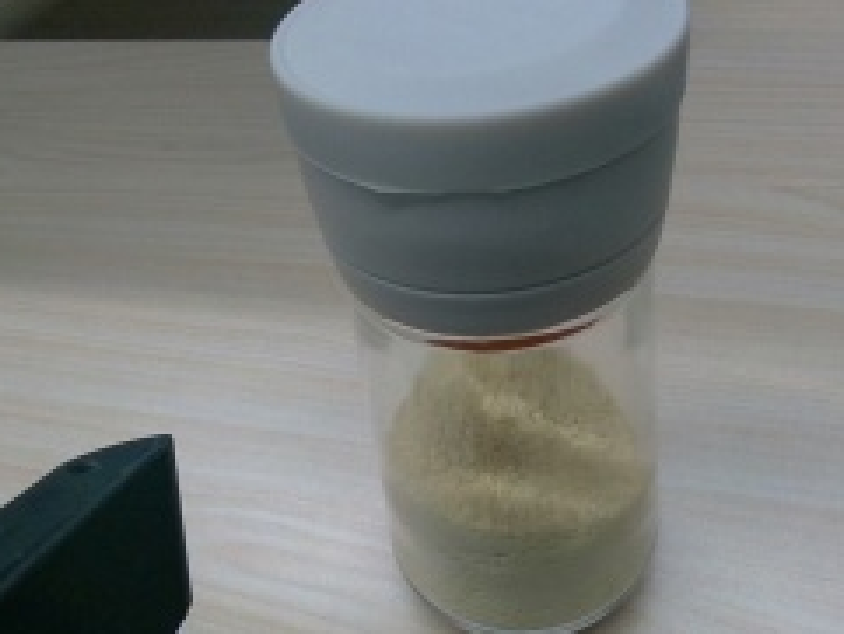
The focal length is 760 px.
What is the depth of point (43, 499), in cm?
7.2
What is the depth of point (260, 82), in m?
0.40
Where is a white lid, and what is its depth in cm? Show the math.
Position in the image: (467, 89)
Endpoints: (281, 89), (681, 89)
Span in pixels = 681 - 281 = 400 px
Actual span ~ 5.0 cm
Distance = focal length * actual span / span in pixels = 760 * 5.0 / 400 = 9.5 cm
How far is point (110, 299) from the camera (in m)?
0.29
